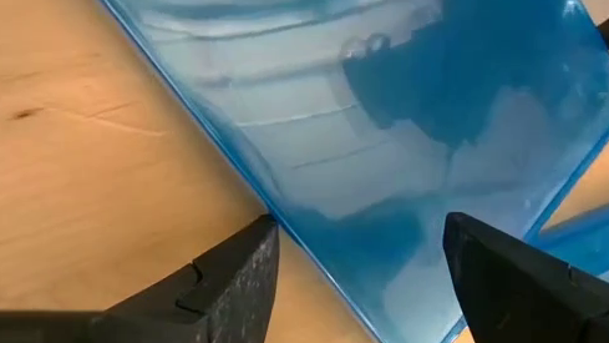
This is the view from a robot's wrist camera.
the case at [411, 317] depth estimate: 13.4 centimetres.
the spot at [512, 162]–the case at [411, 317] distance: 6.8 centimetres.
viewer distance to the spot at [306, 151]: 11.9 centimetres.
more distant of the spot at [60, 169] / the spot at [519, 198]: The spot at [519, 198].
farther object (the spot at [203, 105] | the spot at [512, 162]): The spot at [512, 162].
